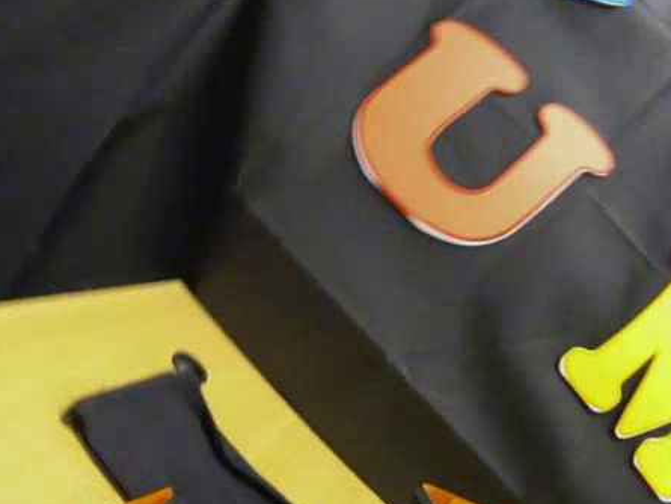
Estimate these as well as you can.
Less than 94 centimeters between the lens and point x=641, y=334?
yes
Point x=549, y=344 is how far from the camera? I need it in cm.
around 57.4 centimeters
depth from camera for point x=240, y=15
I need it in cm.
around 67.3 centimeters
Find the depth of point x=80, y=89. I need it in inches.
around 23.6 inches
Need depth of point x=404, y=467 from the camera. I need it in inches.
around 24.4 inches
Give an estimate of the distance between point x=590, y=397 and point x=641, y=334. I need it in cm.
around 12.1 centimeters
